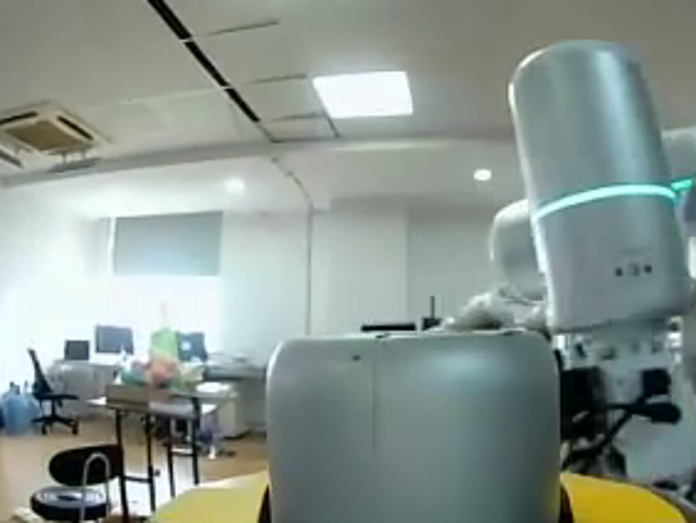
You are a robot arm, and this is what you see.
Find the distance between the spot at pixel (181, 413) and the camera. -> 1985 mm or so.
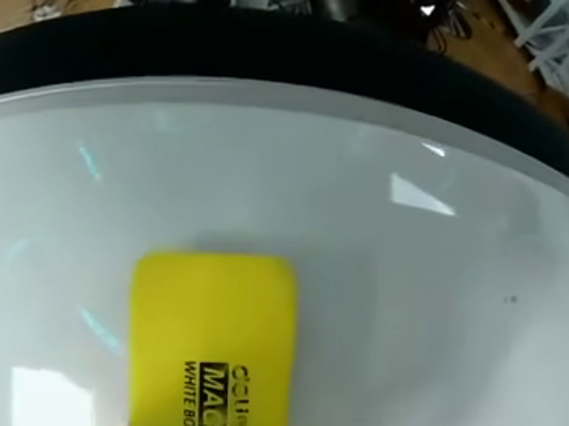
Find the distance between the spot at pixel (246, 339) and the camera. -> 87 mm or so.
